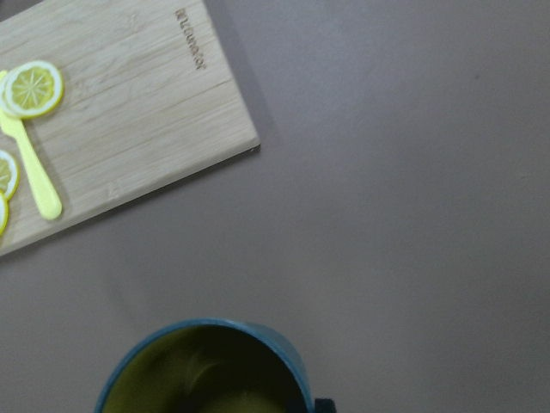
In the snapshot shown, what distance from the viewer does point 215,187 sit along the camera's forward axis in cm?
36.9

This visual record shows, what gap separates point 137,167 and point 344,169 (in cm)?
18.9

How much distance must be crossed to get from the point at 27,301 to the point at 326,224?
296mm

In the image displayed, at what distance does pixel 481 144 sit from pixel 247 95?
0.212 m

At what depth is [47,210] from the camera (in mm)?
366

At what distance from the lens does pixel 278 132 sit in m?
0.367

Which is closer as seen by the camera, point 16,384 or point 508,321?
point 508,321

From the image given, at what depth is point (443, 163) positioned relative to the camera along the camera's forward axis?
338 millimetres

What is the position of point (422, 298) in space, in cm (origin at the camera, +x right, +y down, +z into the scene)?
(12.0, 7.6, 32.5)

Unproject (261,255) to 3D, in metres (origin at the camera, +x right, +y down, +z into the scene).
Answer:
(-0.013, 0.045, 0.352)

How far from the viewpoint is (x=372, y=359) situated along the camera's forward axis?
0.324 metres

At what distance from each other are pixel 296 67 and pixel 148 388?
293 millimetres

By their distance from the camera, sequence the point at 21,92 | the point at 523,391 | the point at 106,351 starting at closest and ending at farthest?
the point at 523,391 → the point at 106,351 → the point at 21,92

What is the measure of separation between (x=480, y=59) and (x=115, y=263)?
0.378 meters

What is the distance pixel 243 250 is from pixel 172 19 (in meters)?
0.234

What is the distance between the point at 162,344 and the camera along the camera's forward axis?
0.202m

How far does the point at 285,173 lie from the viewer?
0.360 m

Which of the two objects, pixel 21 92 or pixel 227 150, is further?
pixel 21 92

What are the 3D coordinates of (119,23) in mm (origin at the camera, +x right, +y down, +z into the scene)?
(-155, -180, 394)

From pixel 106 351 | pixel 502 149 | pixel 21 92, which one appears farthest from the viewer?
pixel 21 92

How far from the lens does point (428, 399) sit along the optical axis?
1.025ft

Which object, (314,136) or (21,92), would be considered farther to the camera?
(21,92)

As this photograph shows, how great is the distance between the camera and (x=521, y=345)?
12.11 inches
